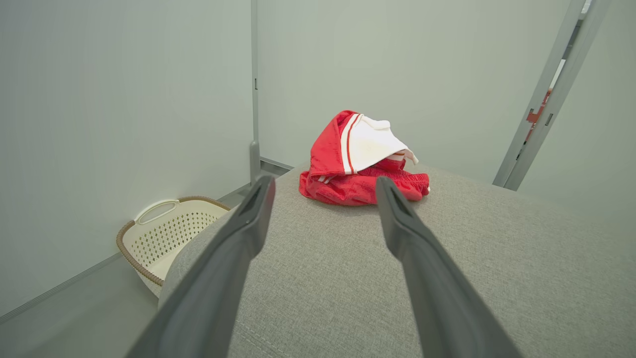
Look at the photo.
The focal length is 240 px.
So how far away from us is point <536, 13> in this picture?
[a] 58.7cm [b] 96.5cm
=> [a]
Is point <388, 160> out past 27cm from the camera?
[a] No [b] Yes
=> [b]
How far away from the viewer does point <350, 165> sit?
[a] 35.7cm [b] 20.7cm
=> [a]
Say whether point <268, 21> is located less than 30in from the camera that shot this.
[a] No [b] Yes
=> [a]
